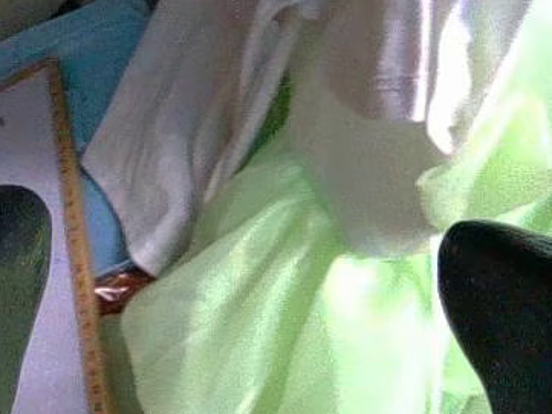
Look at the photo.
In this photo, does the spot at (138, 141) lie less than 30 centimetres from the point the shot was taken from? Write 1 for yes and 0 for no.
0

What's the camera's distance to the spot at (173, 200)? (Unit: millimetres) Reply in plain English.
The spot at (173, 200) has a depth from the camera of 415 millimetres.

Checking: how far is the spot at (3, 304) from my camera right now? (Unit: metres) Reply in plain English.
The camera is separated from the spot at (3, 304) by 0.078 metres.

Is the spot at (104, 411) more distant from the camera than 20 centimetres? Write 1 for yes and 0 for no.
1

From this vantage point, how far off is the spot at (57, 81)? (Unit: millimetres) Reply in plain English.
The camera is separated from the spot at (57, 81) by 502 millimetres.

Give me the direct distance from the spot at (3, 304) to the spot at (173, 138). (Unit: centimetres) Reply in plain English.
The distance of the spot at (3, 304) from the spot at (173, 138) is about 35.0 centimetres.

